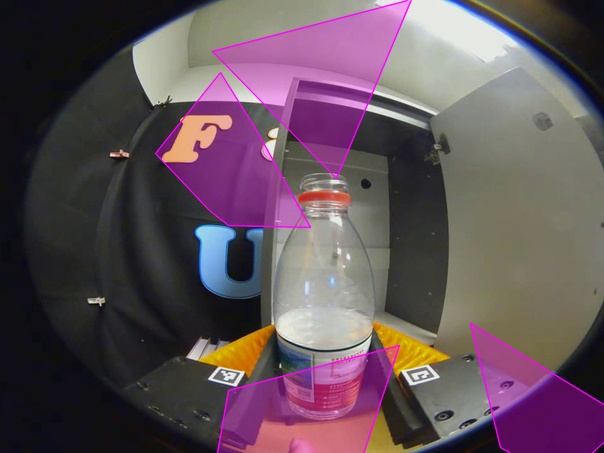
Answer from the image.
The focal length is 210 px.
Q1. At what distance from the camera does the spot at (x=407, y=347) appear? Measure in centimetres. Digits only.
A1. 8.3

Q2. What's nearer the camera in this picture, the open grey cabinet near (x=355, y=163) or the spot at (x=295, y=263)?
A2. spot at (x=295, y=263)

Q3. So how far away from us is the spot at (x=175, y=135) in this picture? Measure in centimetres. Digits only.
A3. 74.8

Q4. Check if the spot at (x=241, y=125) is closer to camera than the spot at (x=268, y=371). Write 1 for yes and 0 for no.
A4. 0

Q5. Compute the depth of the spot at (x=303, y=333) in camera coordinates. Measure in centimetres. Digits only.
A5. 8.8

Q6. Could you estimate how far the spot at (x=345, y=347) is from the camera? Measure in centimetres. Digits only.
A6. 8.3

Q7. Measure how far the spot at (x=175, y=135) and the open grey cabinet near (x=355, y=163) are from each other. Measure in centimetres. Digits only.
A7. 86.1

